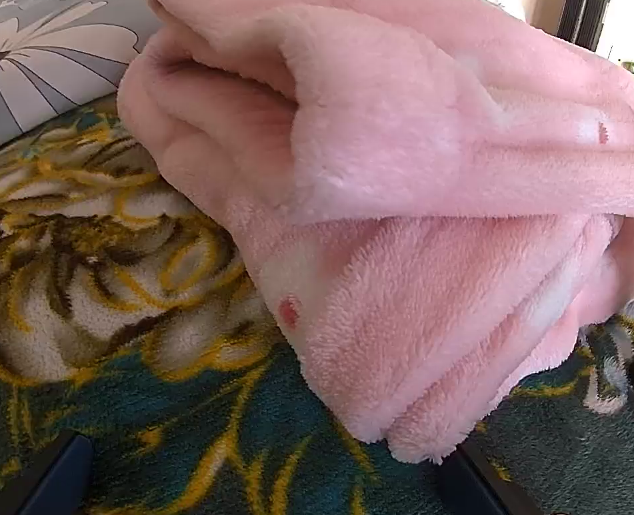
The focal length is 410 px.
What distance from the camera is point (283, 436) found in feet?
0.291

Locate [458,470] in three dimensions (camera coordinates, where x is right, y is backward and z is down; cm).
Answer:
(3.4, -8.1, 4.7)

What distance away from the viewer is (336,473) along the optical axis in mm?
85

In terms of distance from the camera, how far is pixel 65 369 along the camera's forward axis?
0.090 meters

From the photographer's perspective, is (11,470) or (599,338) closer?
(11,470)

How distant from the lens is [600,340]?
117 mm

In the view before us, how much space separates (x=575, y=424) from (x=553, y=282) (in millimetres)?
52

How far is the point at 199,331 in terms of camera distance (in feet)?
0.342

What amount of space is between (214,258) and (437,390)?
0.241 ft

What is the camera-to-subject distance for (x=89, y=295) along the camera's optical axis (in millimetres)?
106

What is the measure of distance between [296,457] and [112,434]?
0.044m

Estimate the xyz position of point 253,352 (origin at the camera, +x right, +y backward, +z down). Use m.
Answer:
(-0.016, -0.102, 0.024)

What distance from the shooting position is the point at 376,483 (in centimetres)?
8.4

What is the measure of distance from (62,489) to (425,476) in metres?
0.084

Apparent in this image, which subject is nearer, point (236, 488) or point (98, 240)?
point (236, 488)

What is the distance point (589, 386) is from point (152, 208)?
15.5 centimetres

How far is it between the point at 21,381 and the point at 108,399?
0.028m

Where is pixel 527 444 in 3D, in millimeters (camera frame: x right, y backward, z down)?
(59, -93, 47)

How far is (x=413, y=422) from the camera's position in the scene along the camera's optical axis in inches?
3.06

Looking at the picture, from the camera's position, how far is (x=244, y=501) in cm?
7.7

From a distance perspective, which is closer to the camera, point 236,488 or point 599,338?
point 236,488
